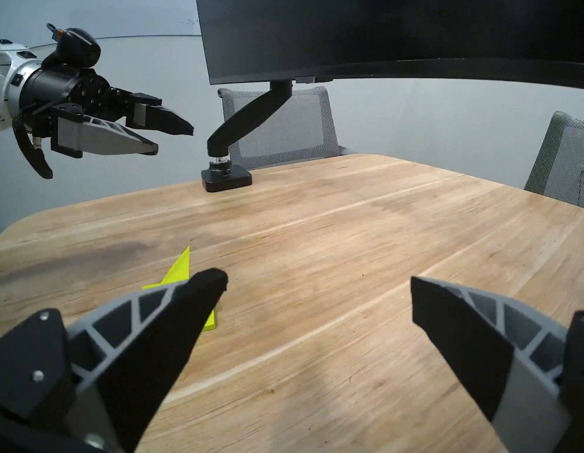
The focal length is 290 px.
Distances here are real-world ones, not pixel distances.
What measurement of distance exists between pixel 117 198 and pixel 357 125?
6.607ft

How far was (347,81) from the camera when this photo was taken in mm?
2016

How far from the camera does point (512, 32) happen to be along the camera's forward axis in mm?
135

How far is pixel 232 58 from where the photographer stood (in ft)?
1.62

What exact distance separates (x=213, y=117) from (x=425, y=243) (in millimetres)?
1705

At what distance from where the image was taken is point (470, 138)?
2042mm

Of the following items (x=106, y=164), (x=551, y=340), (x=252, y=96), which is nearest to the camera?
(x=551, y=340)

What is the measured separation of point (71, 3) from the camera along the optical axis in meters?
1.18

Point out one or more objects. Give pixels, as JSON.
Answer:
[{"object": "sticky note", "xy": [181, 266]}]

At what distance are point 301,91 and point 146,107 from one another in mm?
882

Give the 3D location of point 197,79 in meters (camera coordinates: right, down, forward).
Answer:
(-0.580, -0.875, 1.647)

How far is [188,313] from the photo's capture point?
91 millimetres

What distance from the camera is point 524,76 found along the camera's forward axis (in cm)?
14.1

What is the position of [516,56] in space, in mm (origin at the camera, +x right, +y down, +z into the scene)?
(137, -103, 140)

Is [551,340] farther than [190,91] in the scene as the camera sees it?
No

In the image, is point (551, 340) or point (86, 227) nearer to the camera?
point (551, 340)

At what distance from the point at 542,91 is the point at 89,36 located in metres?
2.28

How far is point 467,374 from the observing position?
7.3 centimetres
